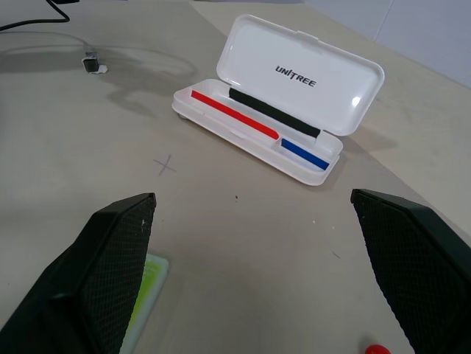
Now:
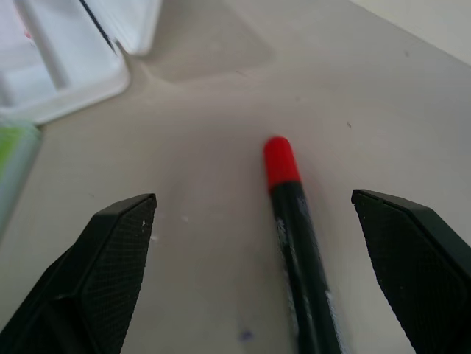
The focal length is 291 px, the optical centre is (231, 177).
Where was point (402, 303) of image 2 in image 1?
on the gripper
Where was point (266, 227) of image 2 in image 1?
out of view
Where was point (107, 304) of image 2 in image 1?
on the gripper
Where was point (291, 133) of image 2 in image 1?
hidden
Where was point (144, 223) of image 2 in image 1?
on the gripper
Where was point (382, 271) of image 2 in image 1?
on the gripper
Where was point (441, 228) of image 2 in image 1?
on the gripper
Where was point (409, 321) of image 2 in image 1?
on the gripper
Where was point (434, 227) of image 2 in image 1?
on the gripper
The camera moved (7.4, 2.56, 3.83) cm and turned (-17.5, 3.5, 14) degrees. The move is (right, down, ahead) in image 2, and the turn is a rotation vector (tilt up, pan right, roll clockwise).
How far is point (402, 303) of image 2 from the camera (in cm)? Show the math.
In image 1: it moves with the camera, so can't triangulate
Estimated depth ≈ 7.2 cm
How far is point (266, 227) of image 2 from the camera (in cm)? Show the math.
In image 1: out of view, so can't triangulate
Estimated depth ≈ 15.1 cm
